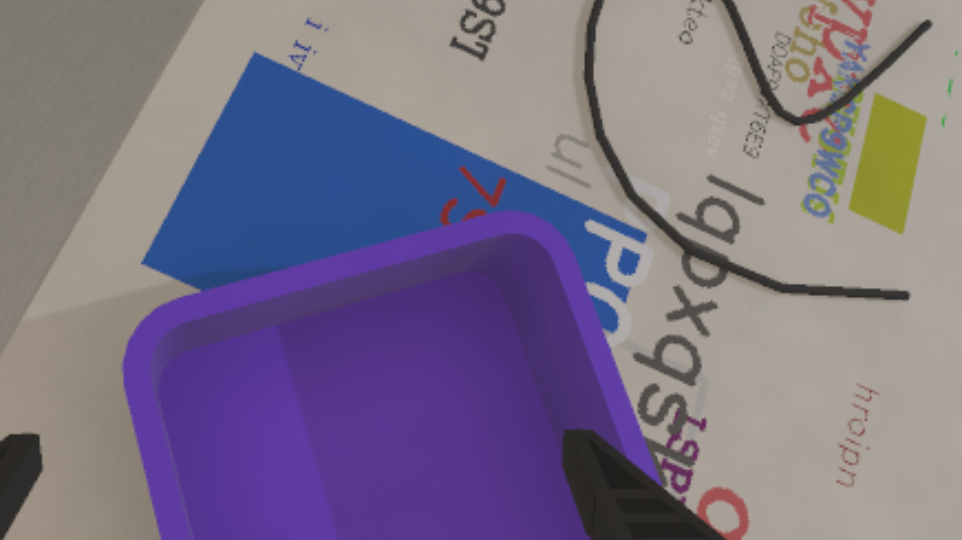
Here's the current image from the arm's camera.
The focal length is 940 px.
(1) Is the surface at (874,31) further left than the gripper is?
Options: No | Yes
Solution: No
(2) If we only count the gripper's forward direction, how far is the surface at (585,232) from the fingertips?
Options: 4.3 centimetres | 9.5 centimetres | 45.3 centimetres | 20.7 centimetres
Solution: 20.7 centimetres
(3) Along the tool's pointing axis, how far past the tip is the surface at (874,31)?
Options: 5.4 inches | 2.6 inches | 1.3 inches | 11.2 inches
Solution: 11.2 inches
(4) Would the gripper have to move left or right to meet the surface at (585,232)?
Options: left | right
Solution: right
